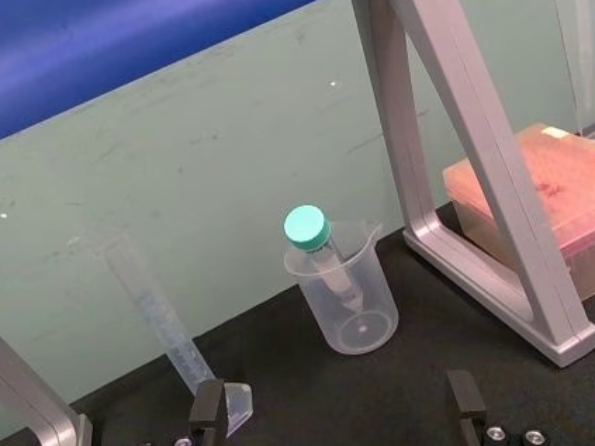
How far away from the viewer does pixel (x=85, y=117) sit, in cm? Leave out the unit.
61.6

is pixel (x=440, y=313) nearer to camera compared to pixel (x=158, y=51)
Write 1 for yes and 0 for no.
0

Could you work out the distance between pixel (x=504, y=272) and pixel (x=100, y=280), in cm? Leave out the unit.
52.3

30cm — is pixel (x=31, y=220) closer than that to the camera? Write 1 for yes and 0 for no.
0

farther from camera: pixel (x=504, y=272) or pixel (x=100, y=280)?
pixel (x=100, y=280)

